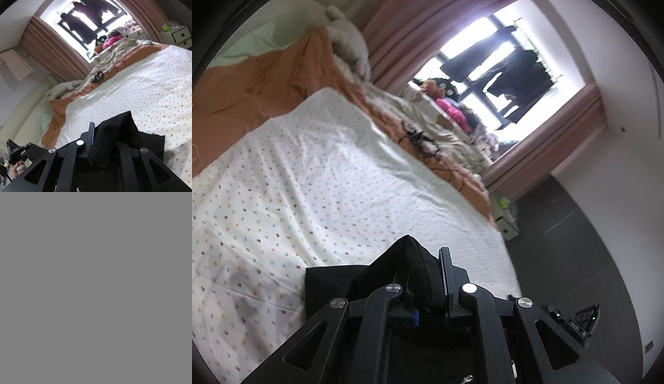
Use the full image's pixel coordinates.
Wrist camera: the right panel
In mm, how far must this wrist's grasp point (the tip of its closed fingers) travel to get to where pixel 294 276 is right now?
250

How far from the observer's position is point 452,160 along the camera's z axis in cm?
105.3

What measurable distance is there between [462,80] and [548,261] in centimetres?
205.7

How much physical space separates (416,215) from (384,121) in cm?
46.0

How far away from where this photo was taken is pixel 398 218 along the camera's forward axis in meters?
0.535

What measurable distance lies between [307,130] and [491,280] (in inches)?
35.82

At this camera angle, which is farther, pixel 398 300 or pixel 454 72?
pixel 454 72

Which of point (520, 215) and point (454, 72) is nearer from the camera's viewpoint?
point (454, 72)

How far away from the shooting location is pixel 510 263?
977 millimetres

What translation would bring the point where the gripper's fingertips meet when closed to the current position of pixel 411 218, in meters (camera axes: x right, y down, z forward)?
(-0.051, 0.010, 0.456)

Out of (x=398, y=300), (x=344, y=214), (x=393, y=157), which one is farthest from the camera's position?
(x=393, y=157)

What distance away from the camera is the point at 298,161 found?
14.49 inches

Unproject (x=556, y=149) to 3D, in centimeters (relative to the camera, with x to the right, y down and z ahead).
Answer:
(142.7, -60.8, 157.8)

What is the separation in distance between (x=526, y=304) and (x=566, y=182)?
7.274 feet

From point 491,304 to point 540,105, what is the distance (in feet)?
8.285

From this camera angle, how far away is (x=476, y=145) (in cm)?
172.5

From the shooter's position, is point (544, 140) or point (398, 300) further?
point (544, 140)

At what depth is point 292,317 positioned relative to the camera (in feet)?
0.581

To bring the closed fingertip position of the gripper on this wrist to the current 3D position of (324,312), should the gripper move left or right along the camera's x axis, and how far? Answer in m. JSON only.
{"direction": "left", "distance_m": 0.043}

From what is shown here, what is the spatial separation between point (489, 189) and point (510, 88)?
118.3 centimetres

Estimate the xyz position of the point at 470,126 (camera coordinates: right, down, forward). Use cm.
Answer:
(43.3, -80.2, 169.6)

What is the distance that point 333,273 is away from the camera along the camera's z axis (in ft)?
0.869

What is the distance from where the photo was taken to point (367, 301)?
0.227 feet

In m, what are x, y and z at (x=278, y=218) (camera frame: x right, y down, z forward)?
(-0.278, 0.026, 0.254)

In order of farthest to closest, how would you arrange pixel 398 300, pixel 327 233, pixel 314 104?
pixel 314 104 → pixel 327 233 → pixel 398 300

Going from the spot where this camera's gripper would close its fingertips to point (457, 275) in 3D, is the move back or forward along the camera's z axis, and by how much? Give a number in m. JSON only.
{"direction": "back", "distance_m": 0.039}

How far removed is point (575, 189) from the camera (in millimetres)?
1504
